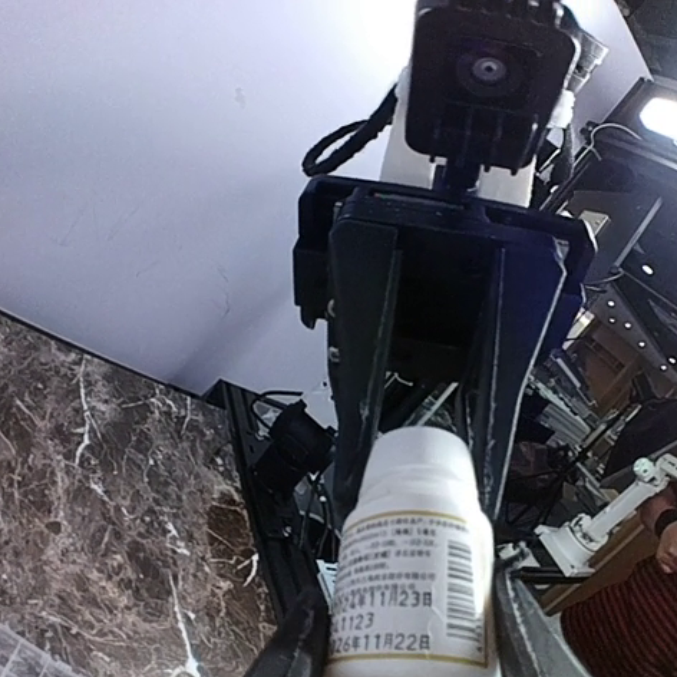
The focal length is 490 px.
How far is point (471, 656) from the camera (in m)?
0.070
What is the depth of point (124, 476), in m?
0.471
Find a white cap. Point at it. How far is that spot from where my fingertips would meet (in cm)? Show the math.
Where the fingertips would meet: pixel (412, 604), depth ≈ 9.2 cm
White cap: pixel (408, 448), depth ≈ 11.0 cm
Ahead = object depth - fingertip depth = 11.0 - 9.2 = 1.8 cm
Right of the fingertips ≈ -0.1 cm
Down from the fingertips ≈ -3.0 cm
Distance = √(ahead² + right² + down²) = √(1.8² + (-0.1)² + (-3.0)²) = 3.5 cm
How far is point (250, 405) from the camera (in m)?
0.784
